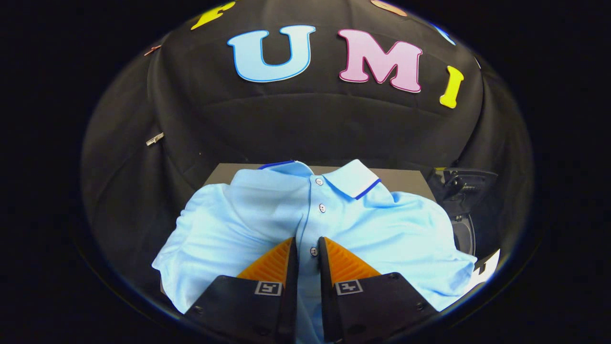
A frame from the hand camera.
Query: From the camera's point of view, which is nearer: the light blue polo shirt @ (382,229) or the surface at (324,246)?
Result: It's the surface at (324,246).
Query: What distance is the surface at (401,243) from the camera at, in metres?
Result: It's roughly 0.133 metres from the lens.
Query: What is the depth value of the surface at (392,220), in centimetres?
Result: Looks like 15.6 centimetres.
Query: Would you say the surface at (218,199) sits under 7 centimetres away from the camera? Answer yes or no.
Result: no
